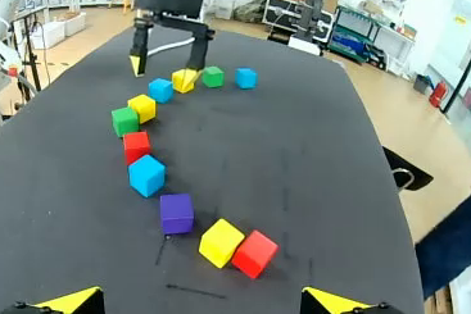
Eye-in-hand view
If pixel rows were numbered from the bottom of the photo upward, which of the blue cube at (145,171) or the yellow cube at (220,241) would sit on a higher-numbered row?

the blue cube

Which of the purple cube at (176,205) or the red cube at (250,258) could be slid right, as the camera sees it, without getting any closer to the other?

the red cube

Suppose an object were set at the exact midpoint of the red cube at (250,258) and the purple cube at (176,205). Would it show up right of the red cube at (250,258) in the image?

no

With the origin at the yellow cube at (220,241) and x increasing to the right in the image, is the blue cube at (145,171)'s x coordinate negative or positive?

negative

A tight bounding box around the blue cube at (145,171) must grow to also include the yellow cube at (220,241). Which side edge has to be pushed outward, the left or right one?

right

